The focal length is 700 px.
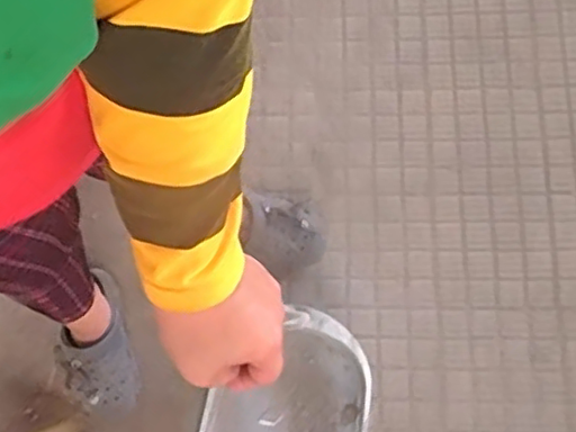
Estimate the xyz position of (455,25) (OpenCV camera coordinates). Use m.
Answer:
(0.332, -0.379, 1.376)

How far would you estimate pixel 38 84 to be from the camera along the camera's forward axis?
0.883ft

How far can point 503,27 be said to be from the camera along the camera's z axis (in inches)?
54.03

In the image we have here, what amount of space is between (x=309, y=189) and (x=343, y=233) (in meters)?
0.107

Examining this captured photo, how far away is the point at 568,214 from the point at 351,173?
1.324 feet

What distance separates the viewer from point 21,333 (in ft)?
4.090

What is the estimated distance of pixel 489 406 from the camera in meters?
1.218

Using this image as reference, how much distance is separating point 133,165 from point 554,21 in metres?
1.232

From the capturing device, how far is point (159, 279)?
0.417 meters

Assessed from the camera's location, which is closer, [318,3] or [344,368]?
[344,368]

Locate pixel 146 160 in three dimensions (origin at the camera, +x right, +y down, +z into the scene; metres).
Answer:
(-0.075, -0.030, 0.369)

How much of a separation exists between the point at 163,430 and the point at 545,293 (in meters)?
0.721

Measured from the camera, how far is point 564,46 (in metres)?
1.364

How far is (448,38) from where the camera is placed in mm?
1362

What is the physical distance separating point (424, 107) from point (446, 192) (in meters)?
0.173

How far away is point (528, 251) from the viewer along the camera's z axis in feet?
4.186

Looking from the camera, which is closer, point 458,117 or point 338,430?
point 338,430

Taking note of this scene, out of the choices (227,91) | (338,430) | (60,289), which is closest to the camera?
(227,91)

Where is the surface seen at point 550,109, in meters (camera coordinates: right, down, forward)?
(0.501, -0.203, 1.330)

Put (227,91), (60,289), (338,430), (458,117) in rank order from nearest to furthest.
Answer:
(227,91) < (60,289) < (338,430) < (458,117)

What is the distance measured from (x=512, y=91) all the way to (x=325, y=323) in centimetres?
58.7

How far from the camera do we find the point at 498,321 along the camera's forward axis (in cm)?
124.9

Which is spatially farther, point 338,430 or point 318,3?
point 318,3
